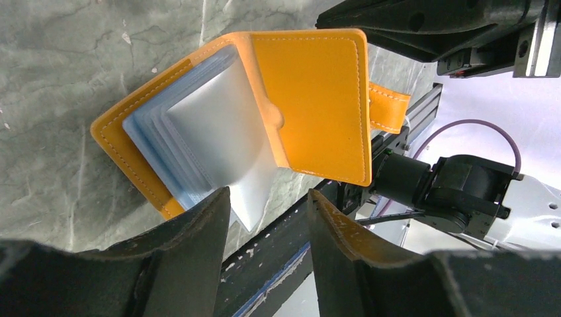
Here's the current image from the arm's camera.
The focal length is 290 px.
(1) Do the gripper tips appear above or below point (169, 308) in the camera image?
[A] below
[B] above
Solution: [B] above
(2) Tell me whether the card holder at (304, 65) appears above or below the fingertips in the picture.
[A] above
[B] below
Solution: [A] above
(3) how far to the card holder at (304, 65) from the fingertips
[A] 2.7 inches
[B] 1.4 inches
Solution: [A] 2.7 inches
